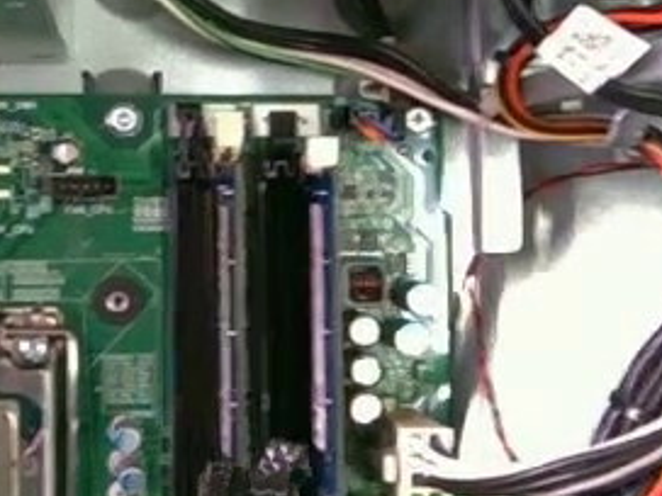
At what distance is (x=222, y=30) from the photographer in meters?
0.222

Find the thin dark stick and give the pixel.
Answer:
[288,312]

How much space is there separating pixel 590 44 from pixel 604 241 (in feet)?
0.356

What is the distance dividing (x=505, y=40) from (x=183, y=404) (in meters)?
0.122

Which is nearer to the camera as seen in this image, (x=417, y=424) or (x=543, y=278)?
(x=417, y=424)

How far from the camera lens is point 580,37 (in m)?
0.172

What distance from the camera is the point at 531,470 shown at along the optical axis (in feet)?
0.680

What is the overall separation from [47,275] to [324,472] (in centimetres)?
7.9

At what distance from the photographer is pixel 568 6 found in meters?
0.255

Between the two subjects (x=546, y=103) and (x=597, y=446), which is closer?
(x=597, y=446)

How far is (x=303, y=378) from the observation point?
0.228 m

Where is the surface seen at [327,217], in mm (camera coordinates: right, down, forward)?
(-1, -7, 218)

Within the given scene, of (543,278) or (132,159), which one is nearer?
(132,159)

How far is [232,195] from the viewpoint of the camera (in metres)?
0.227

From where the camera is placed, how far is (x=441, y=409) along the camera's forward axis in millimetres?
249

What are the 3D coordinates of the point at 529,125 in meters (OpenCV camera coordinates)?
(0.045, -0.029, 0.228)

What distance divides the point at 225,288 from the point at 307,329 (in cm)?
2.2

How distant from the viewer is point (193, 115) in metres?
0.227
